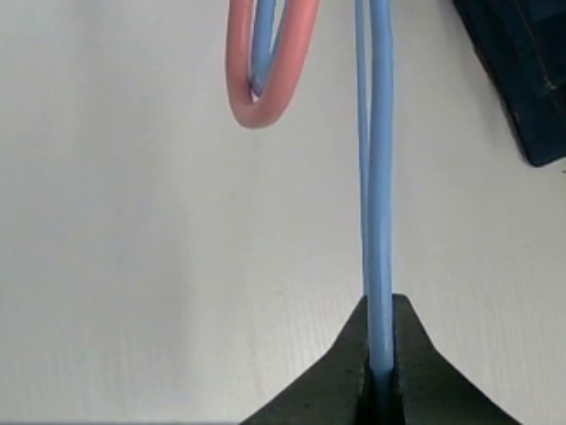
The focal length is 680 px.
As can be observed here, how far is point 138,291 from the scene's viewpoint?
349 millimetres

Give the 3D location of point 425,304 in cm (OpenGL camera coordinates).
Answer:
(8.5, -5.5, -39.4)

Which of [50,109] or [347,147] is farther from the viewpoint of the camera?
[347,147]

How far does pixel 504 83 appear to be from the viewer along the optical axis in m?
0.429

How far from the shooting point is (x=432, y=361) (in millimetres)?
103

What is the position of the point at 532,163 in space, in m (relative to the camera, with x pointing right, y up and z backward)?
(0.165, 0.033, -0.431)

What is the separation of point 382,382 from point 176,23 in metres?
0.317

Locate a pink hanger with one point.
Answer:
[301,19]

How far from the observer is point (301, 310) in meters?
0.371

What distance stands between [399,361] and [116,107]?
0.943 ft

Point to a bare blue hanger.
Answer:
(382, 123)

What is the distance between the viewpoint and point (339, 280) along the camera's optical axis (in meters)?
0.381

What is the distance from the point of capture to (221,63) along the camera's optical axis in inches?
15.09

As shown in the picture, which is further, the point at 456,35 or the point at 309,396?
the point at 456,35

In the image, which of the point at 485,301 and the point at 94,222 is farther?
the point at 485,301

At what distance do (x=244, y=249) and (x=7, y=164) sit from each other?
120 millimetres

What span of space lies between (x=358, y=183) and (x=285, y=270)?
0.224ft

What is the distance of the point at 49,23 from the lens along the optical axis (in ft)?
1.178

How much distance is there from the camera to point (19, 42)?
1.158ft
